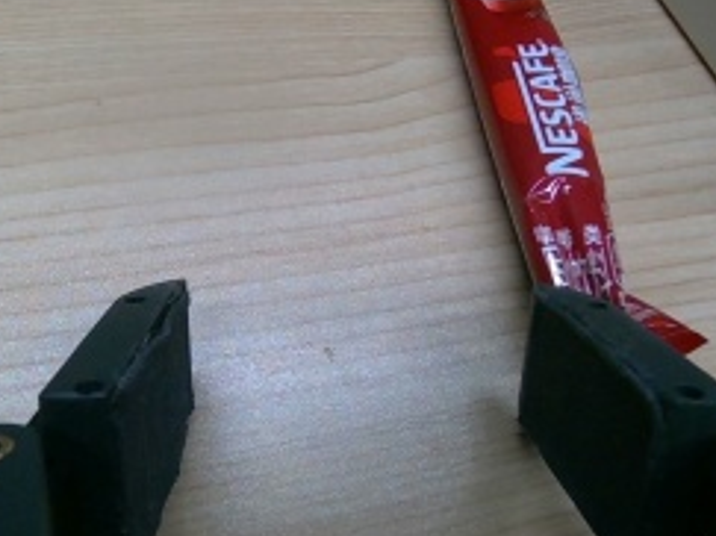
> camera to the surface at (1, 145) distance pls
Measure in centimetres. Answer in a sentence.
The distance from the camera to the surface at (1, 145) is 13.2 cm.
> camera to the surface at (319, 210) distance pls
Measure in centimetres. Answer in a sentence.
The distance from the camera to the surface at (319, 210) is 13.4 cm.
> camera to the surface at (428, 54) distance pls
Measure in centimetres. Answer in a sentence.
The distance from the camera to the surface at (428, 54) is 16.3 cm.
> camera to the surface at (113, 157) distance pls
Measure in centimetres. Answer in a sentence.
The distance from the camera to the surface at (113, 157) is 13.4 cm.
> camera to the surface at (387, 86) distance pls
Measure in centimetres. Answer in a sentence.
The distance from the camera to the surface at (387, 86) is 15.6 cm.
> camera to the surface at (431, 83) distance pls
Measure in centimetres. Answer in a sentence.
The distance from the camera to the surface at (431, 83) is 15.8 cm.
